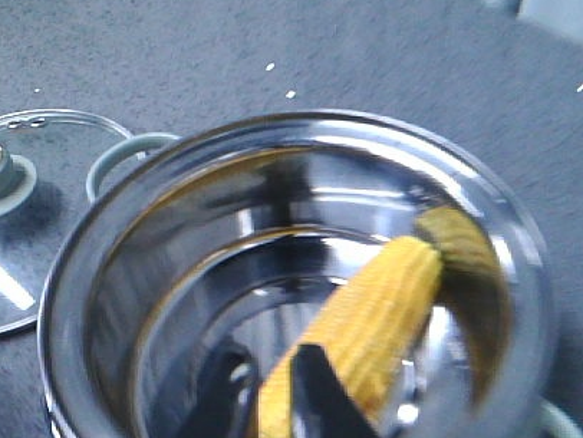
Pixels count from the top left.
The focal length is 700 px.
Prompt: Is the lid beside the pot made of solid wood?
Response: No, the lid is clear and see-through with a metal rim.

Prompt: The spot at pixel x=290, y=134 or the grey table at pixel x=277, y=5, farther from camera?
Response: Farther: the grey table at pixel x=277, y=5

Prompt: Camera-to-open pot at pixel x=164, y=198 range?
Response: It's roughly 38.8 centimeters from the lens.

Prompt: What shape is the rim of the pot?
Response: The rim of the pot is round.

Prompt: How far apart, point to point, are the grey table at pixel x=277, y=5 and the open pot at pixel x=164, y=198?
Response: The distance is about 39.5 centimeters.

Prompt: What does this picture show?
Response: A shiny metal pot with a yellow ear of corn inside sits on a grey speckled surface, with a clear lid to its left and dark gripper tips at the bottom edge.

